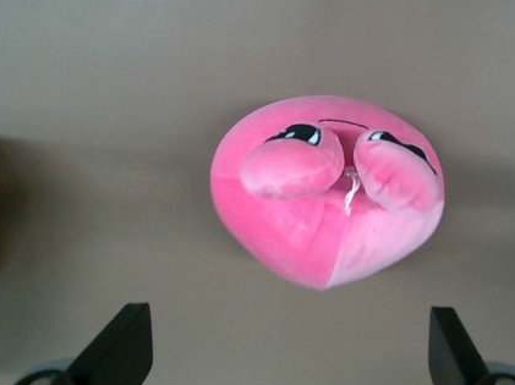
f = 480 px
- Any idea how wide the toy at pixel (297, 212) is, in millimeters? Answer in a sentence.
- For the toy at pixel (297, 212), the width is 183 millimeters.
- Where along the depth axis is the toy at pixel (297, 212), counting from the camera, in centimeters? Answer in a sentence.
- The toy at pixel (297, 212) is at a depth of 30.5 centimeters.
